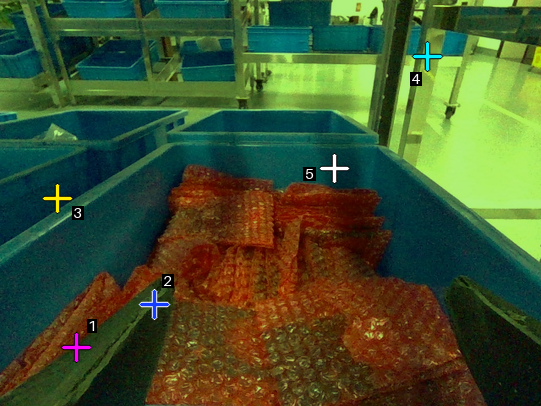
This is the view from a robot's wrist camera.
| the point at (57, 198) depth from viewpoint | 45.7 cm. |
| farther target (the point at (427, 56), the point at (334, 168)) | The point at (427, 56). |
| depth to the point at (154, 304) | 8.3 cm. |
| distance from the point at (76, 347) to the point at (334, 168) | 50.5 cm. |
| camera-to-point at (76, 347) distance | 6.9 cm. |
